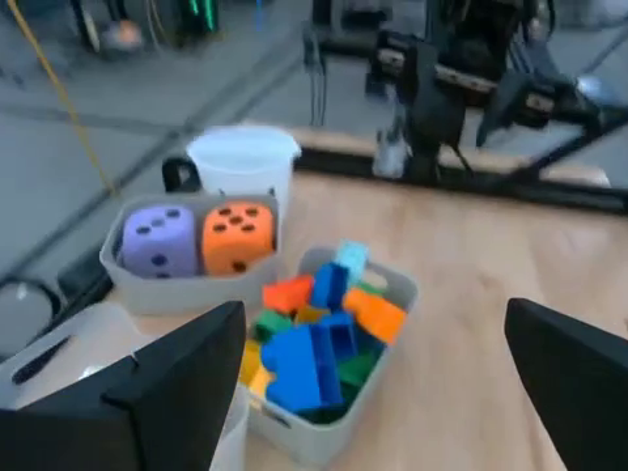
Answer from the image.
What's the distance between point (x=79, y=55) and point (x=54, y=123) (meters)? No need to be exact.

1.5 m

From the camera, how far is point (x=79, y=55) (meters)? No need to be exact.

4.1 m

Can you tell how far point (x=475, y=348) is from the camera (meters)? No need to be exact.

0.5 m

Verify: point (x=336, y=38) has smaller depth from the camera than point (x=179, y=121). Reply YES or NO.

YES

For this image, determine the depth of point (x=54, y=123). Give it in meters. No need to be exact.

3.0 m

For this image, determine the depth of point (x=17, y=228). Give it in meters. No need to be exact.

2.0 m

